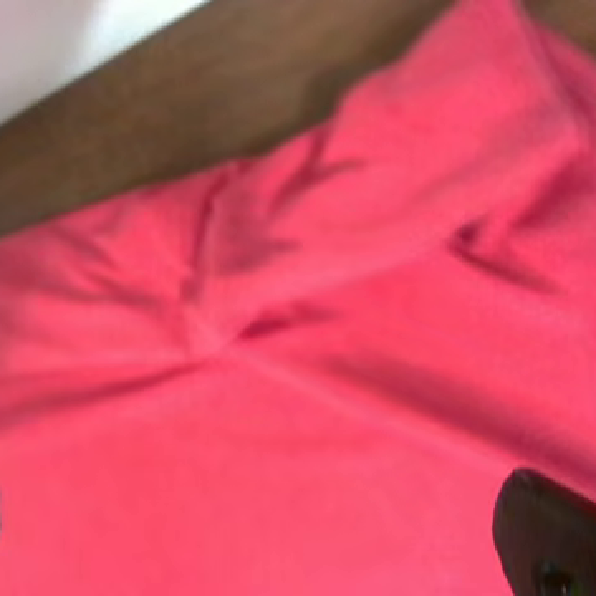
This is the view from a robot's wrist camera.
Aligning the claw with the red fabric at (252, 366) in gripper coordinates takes 2 millimetres right and 62 millimetres down.
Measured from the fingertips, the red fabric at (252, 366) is 154 millimetres away.
